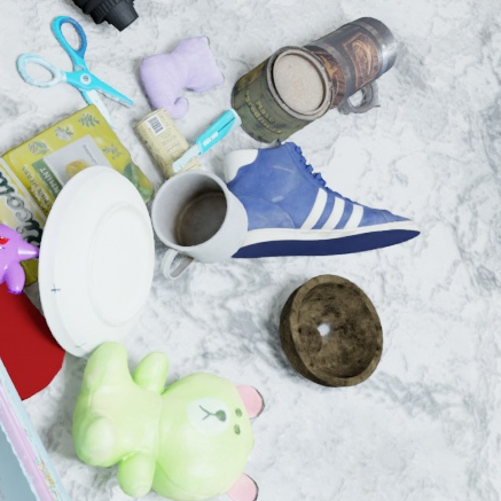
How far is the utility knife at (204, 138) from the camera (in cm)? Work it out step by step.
Opposite edges: (175, 172), (236, 112)
Real size across the line of sight ≈ 9.2 cm
Size in the image = √((236 - 175)² + (172 - 112)²) = 86 px
Focal length ≈ 1050 px
Distance from the camera = focal length · real size / size in the image = 1050 · 9.2 / 86 = 112.3 cm
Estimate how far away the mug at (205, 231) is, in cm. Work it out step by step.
Opposite edges: (175, 174), (175, 278)
Real size across the line of sight ≈ 10.6 cm
Size in the image = 278 - 174 = 104 px
Distance from the camera = focal length · real size / size in the image = 1050 · 10.6 / 104 = 107.0 cm
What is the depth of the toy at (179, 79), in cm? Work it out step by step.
Opposite edges: (146, 96), (216, 62)
Real size across the line of sight ≈ 8.6 cm
Size in the image = √((216 - 146)² + (96 - 62)²) = 78 px
Distance from the camera = focal length · real size / size in the image = 1050 · 8.6 / 78 = 115.8 cm
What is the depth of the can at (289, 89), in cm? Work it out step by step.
Opposite edges: (240, 123), (326, 67)
Real size across the line of sight ≈ 11.5 cm
Size in the image = √((326 - 240)² + (123 - 67)²) = 103 px
Distance from the camera = focal length · real size / size in the image = 1050 · 11.5 / 103 = 117.2 cm
